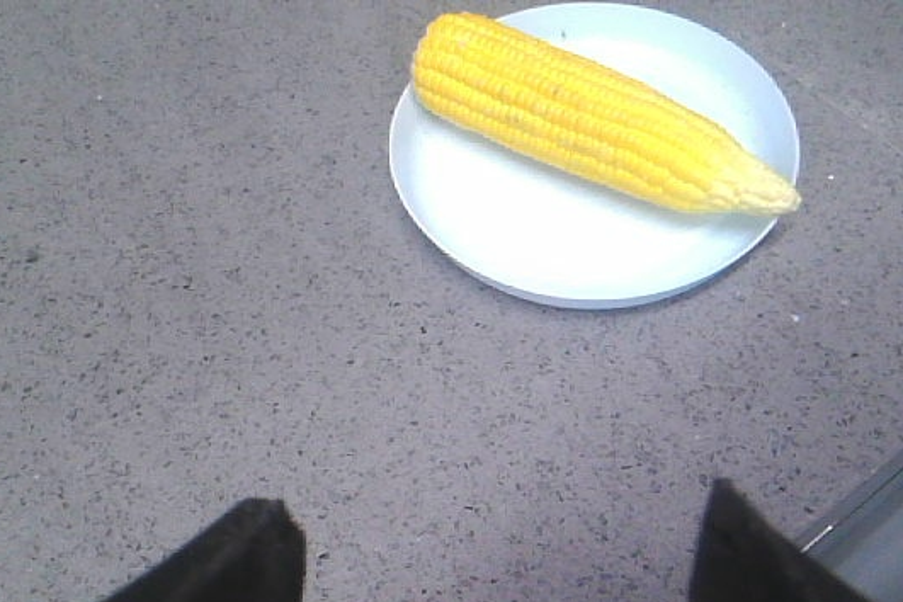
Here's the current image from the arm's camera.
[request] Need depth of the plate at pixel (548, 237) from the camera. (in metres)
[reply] Roughly 0.37 metres
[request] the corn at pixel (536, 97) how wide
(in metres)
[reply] Roughly 0.04 metres
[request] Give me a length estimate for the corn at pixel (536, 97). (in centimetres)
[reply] Roughly 18 centimetres
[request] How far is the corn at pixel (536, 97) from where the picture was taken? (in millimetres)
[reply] Roughly 358 millimetres
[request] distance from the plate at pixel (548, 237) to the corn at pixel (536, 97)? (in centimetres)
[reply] Roughly 6 centimetres
